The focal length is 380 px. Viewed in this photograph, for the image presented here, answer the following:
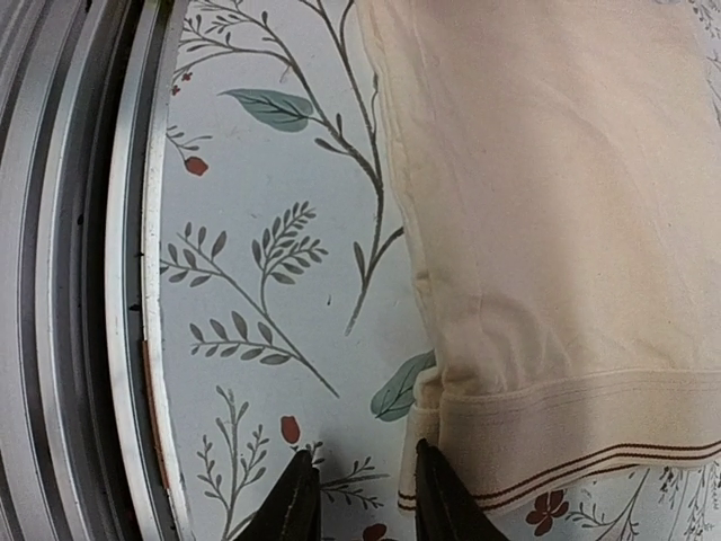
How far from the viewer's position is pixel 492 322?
0.358 feet

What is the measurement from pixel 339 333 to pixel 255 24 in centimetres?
12.0

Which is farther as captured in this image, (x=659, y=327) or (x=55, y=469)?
(x=659, y=327)

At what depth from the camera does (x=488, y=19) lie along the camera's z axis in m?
0.136

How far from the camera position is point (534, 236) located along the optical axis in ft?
0.388

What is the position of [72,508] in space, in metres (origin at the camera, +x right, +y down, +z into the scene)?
(-0.103, 0.086, 0.091)

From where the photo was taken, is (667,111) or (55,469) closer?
(55,469)

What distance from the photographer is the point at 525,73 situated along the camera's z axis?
0.132 metres

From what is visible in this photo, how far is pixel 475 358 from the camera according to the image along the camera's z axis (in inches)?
4.18

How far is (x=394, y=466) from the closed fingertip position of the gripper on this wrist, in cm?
1.7

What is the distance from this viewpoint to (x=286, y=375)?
107 millimetres

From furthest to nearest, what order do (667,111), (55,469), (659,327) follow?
(667,111) > (659,327) > (55,469)

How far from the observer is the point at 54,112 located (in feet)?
0.371

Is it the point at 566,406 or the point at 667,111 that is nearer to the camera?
the point at 566,406

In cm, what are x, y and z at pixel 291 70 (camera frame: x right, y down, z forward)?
(-2.5, -7.0, 12.3)

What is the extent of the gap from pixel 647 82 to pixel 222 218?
204mm

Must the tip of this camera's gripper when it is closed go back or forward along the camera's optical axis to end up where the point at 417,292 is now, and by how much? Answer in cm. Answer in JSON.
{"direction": "forward", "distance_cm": 2.1}

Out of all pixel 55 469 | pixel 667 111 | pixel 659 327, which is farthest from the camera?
pixel 667 111

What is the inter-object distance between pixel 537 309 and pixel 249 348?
0.295 feet

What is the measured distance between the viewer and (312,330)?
11.0cm

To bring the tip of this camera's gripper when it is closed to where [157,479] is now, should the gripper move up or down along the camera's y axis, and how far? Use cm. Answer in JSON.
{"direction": "down", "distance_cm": 2.8}

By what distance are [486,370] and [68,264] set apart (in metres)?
0.146

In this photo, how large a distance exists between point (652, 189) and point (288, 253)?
0.148m

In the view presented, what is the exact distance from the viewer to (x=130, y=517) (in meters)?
0.107

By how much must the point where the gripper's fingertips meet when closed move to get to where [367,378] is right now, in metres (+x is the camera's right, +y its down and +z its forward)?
(0.000, -0.020, 0.016)

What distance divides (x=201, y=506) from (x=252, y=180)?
0.105 metres

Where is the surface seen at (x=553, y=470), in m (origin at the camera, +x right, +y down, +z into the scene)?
(0.064, 0.068, 0.106)
